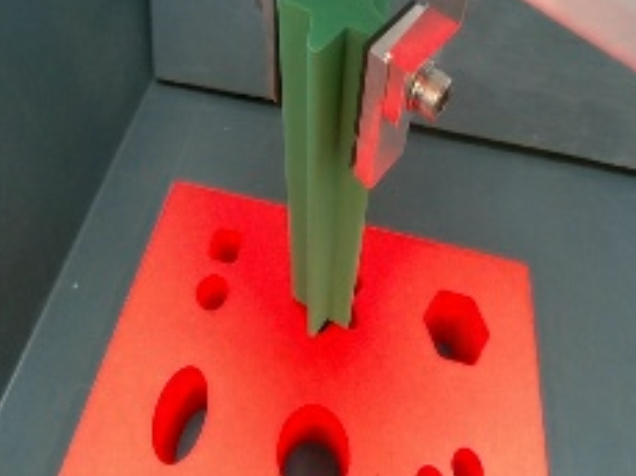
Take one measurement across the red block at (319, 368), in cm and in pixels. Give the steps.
Actual span ~ 23.0 cm
Edge pixels: (103, 368), (535, 368)
Span in pixels = 535 - 103 = 432 px
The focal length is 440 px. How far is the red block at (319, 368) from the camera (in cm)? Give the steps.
Depth = focal length * actual span / span in pixels = 440 * 23.0 / 432 = 23.4 cm
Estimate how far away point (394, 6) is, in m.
0.361
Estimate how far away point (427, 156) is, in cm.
36.8
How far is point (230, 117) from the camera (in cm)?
38.7
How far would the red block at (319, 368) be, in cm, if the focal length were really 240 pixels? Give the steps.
Depth = focal length * actual span / span in pixels = 240 * 23.0 / 432 = 12.8 cm
